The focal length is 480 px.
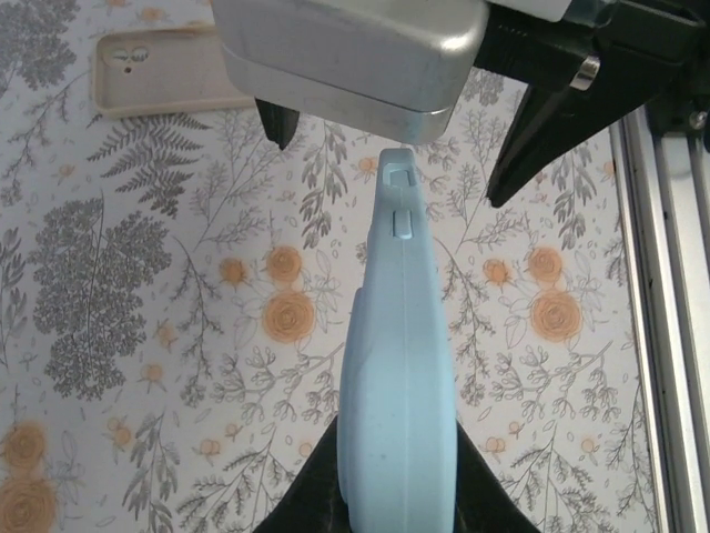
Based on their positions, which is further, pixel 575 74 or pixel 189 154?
pixel 189 154

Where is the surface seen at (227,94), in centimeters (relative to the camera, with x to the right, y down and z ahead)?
(-10.6, -14.4, 40.9)

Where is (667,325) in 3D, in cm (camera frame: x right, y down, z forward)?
(24.1, 4.6, 35.3)

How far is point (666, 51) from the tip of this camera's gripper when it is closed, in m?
0.114

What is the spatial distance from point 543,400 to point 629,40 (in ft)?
0.943

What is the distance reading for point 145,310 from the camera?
1.214ft

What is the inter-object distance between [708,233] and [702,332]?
0.268ft

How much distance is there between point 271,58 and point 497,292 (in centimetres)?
31.7

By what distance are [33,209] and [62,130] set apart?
69 millimetres

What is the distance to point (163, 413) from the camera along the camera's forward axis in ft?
1.157

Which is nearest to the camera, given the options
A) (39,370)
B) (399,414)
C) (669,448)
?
(399,414)

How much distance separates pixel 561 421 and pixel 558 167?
20.2cm

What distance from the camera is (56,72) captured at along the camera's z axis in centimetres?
41.9

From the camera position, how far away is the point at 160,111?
405mm

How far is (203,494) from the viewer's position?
0.339 m

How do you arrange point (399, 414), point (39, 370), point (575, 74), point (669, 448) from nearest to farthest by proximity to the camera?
point (399, 414)
point (575, 74)
point (669, 448)
point (39, 370)

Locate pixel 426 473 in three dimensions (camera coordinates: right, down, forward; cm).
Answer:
(0.9, 2.7, 6.2)

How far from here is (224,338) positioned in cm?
36.4

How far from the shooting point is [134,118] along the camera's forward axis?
40.8 centimetres

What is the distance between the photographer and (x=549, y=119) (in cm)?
14.0

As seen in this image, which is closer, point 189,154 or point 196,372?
point 196,372

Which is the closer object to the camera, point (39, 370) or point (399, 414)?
point (399, 414)

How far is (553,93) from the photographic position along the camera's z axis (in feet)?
0.449

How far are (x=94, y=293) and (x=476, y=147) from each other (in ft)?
1.053

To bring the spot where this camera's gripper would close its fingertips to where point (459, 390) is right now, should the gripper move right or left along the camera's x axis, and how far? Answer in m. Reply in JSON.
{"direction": "right", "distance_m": 0.069}

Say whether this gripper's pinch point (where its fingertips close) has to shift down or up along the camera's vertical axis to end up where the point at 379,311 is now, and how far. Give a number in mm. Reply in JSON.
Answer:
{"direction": "up", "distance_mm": 27}

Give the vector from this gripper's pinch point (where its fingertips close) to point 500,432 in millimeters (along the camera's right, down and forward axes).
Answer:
(98, 86, 246)
